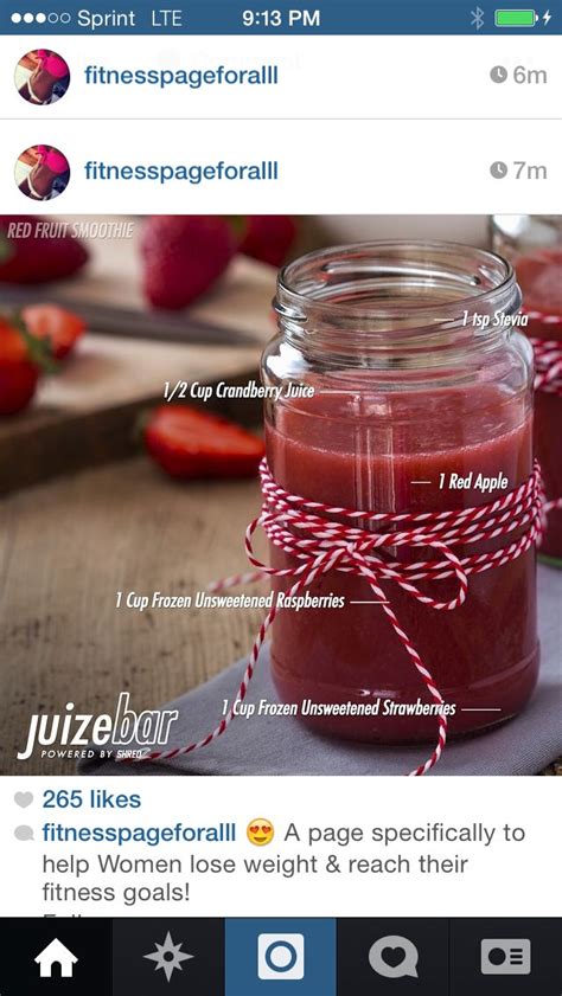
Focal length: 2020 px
Tell me if the glass mason jar seen at (401, 462) would slide into a 0.047 m opening without touching the sides. (Y/N) N.
Set the gripper width for the fresh strawberry seen at (200, 444): how wide is it? About 0.024 m.
Give an estimate of the overall length of the fresh strawberry seen at (200, 444). About 0.045 m.
